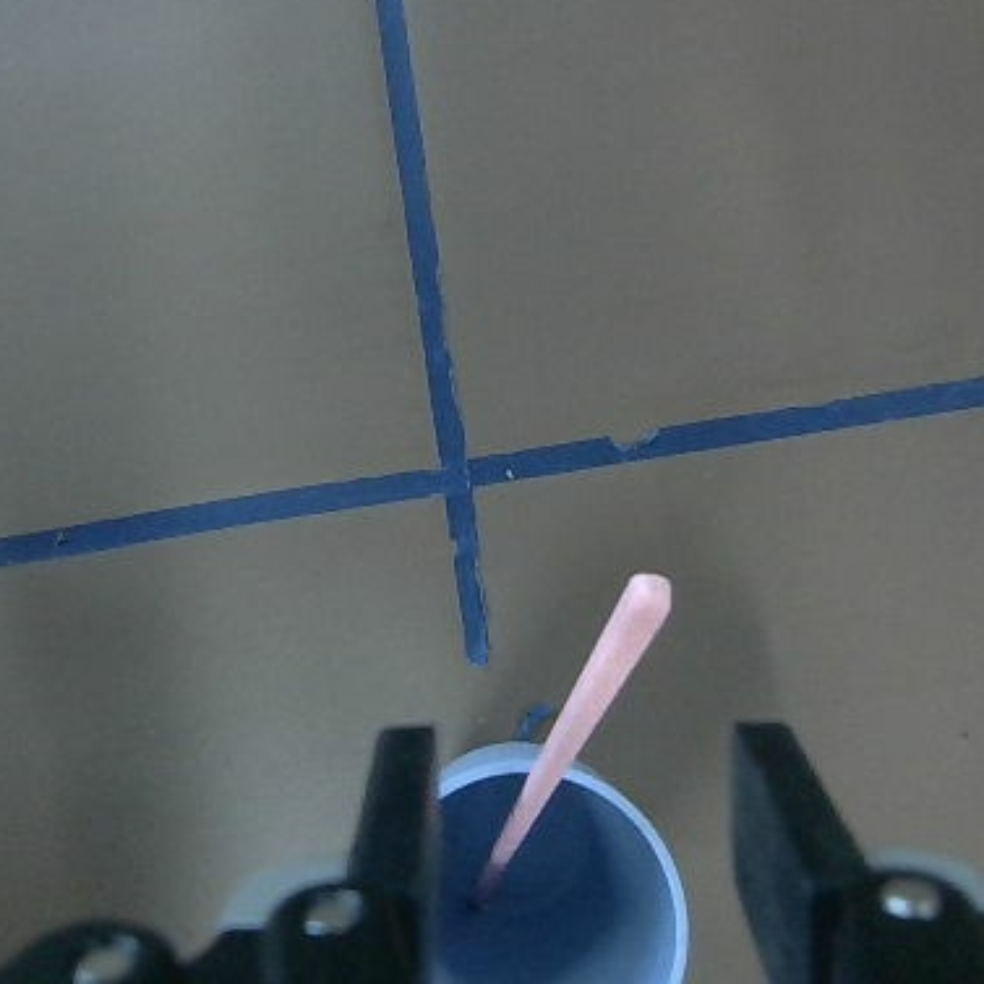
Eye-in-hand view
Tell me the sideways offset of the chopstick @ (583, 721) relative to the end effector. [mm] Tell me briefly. 6 millimetres to the right, roughly.
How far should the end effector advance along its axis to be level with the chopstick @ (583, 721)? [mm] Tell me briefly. Roughly 87 millimetres ahead of the tips.
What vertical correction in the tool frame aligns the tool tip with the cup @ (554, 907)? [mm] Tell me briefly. The cup @ (554, 907) is 138 millimetres down.
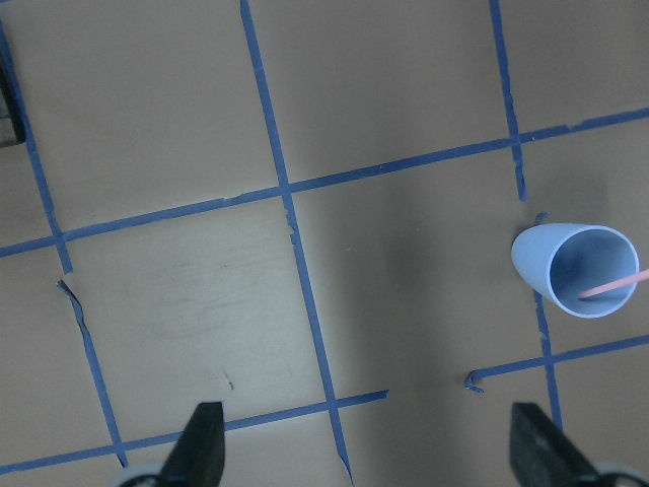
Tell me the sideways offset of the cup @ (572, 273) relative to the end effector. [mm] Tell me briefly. 232 millimetres to the right, roughly.
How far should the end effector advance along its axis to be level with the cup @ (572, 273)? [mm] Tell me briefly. Roughly 317 millimetres ahead of the tips.
